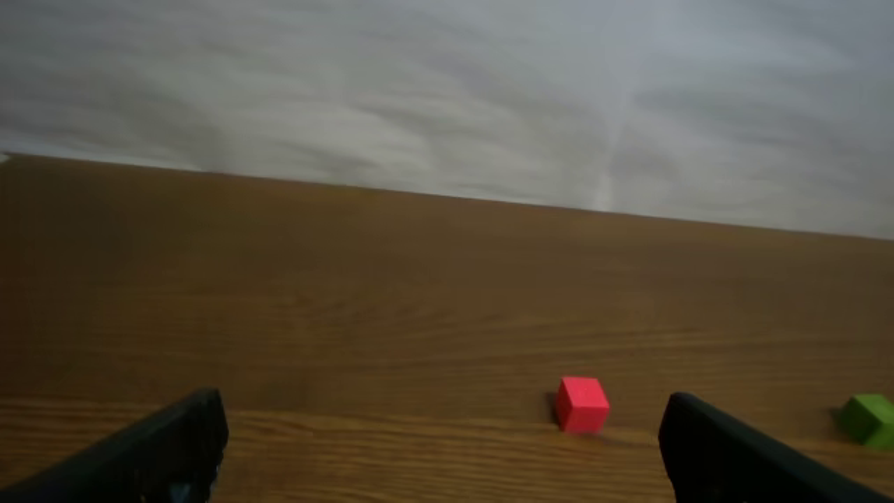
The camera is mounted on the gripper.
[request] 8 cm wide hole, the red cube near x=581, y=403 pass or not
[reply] yes
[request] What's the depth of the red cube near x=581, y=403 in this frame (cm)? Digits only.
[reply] 30.4
